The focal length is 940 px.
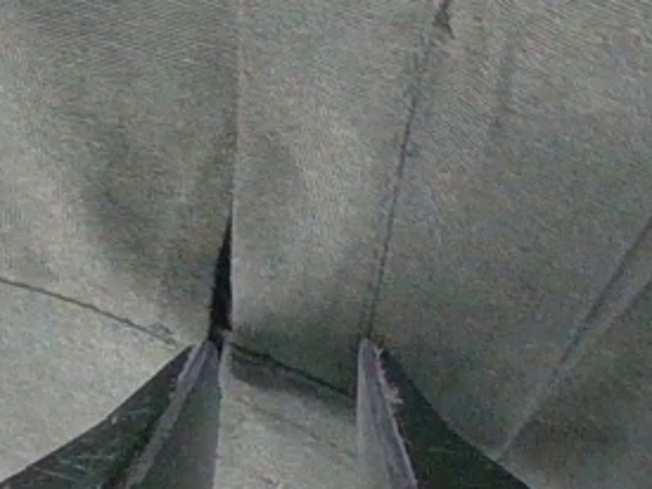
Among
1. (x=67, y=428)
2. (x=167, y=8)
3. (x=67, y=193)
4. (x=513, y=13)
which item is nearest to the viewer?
(x=513, y=13)

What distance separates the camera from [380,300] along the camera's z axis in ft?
0.445

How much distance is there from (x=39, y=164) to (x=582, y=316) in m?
0.086

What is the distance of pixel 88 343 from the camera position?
16.7 cm

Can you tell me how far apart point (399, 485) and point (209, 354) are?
5.7cm

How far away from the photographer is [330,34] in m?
0.116

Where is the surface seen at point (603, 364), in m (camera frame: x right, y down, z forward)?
(0.037, 0.016, 0.125)

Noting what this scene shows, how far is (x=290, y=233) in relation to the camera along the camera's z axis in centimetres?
13.5

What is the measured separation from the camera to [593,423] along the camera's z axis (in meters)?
0.131

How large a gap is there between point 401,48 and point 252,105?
0.081 ft

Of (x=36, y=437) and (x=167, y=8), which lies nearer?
(x=167, y=8)

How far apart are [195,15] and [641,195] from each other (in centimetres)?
6.2

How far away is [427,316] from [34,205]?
0.069m

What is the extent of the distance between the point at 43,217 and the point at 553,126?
8.6 cm

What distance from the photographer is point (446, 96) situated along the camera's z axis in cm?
11.3

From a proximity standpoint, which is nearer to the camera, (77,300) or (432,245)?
(432,245)

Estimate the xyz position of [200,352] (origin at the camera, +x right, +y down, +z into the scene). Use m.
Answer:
(-0.019, 0.016, 0.139)

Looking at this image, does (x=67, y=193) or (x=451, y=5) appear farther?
(x=67, y=193)

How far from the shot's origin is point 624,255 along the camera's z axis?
0.114 meters

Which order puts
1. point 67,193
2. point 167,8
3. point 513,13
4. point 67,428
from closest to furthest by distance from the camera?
point 513,13, point 167,8, point 67,193, point 67,428

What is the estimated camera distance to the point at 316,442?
158mm

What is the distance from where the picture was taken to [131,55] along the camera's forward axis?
0.132m

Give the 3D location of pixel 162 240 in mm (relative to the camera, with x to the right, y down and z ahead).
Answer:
(-26, -1, 147)
